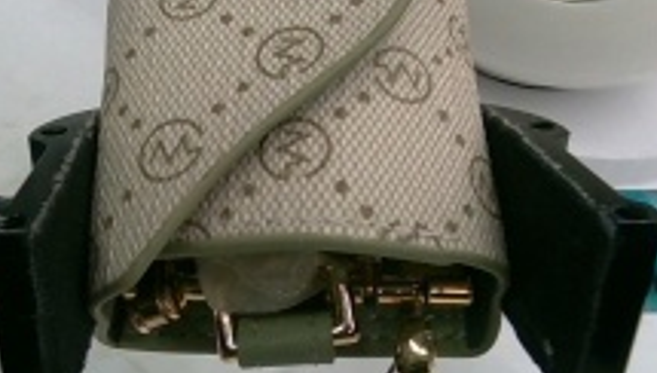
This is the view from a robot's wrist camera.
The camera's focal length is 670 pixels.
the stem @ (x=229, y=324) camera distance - not visible
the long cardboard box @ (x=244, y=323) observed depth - no long cardboard box in this image
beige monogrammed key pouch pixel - (x=279, y=41)
